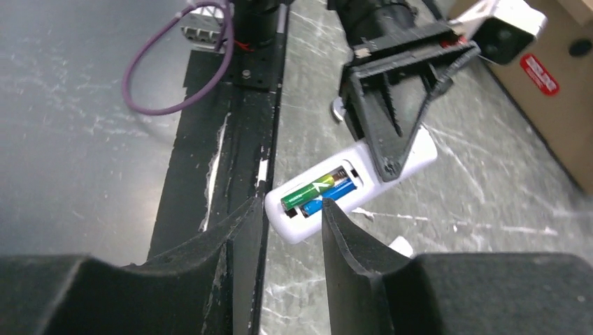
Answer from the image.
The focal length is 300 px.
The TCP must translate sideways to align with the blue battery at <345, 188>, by 4 centimeters right.
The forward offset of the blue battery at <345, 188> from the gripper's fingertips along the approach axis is 5 centimeters.
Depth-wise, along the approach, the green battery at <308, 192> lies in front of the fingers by 5 centimeters.
